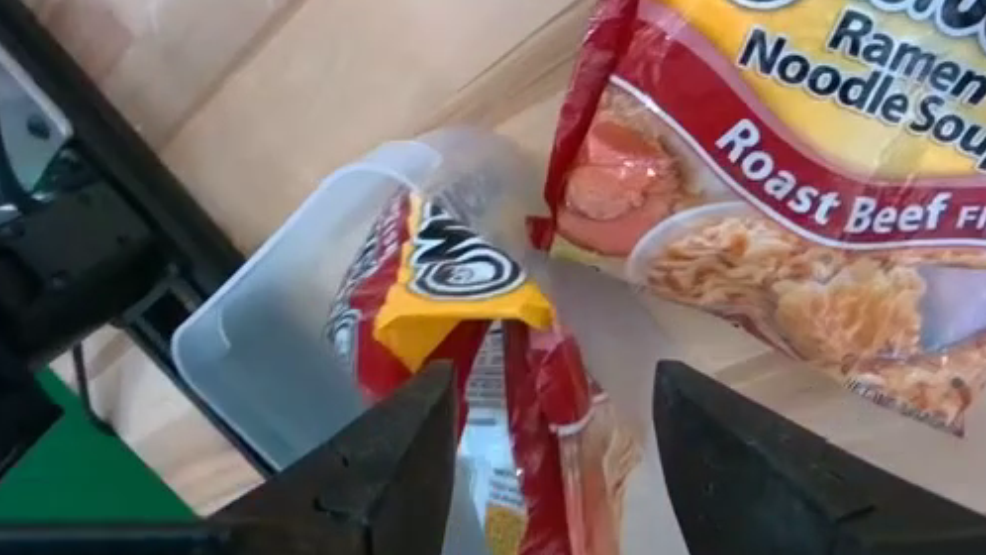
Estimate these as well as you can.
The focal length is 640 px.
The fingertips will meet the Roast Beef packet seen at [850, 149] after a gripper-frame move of 8 centimetres to the right, 3 centimetres up and 6 centimetres forward.
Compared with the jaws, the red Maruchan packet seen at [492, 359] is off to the left.
